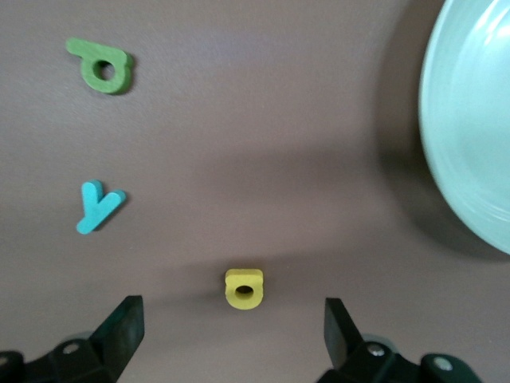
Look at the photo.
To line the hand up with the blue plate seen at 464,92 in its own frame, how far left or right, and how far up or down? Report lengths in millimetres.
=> 127 millimetres right, then 114 millimetres up
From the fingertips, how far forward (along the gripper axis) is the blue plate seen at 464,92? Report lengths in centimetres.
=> roughly 1.8 centimetres
